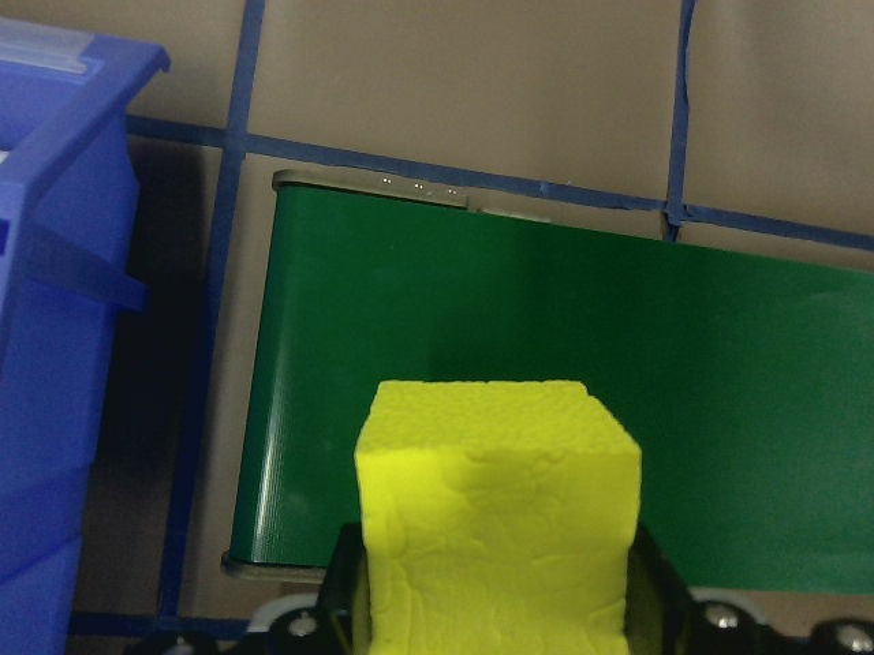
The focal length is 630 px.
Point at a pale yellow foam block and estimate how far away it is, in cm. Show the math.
Location: (499, 485)
Endpoints: (362, 517), (637, 517)
Size in the image = 637 - 362 = 275 px
Real size: about 5.8 cm
Depth = focal length * real size / size in the image = 630 * 5.8 / 275 = 13.3 cm
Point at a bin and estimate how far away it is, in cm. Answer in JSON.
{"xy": [68, 82], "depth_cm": 24.7}
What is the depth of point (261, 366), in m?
0.25
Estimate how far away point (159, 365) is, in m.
0.30
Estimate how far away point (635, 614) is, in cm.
13.7
